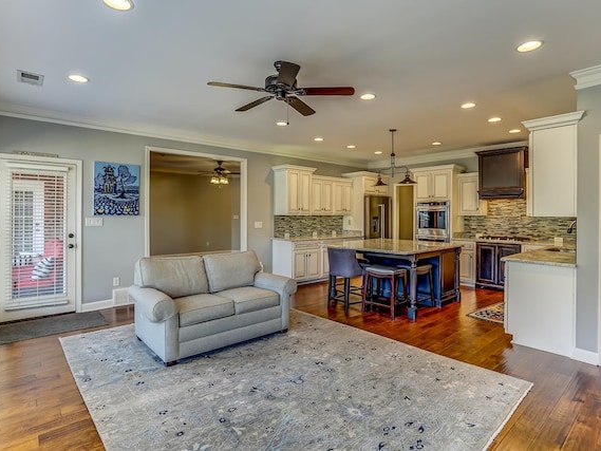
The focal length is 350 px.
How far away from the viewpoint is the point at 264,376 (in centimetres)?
286

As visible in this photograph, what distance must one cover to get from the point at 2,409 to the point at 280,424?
6.38 ft

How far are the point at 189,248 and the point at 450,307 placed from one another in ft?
25.3

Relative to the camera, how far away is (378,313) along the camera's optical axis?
470 centimetres

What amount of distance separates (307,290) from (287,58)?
13.6ft

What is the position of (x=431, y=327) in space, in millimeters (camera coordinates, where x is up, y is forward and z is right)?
(-1204, 4085, 1539)

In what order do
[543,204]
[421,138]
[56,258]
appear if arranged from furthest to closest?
1. [421,138]
2. [56,258]
3. [543,204]

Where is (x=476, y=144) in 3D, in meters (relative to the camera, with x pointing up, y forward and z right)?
(1.48, 6.34, 3.21)

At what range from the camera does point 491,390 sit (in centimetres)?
263

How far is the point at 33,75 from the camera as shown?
3.27m

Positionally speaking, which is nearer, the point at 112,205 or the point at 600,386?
the point at 600,386

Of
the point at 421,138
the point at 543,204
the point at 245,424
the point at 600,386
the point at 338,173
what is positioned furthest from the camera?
the point at 338,173

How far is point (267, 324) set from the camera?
3705 mm

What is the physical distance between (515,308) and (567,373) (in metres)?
0.79

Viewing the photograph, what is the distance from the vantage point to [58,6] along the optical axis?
219cm

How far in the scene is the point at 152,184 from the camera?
9.55 meters

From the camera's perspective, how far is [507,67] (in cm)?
305

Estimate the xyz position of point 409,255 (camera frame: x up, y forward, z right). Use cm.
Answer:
(-37, 439, 137)

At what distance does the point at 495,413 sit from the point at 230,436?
68.8 inches

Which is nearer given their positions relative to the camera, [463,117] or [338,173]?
[463,117]

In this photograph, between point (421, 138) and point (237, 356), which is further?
point (421, 138)

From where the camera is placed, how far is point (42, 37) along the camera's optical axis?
102 inches

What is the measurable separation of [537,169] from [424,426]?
2.74m
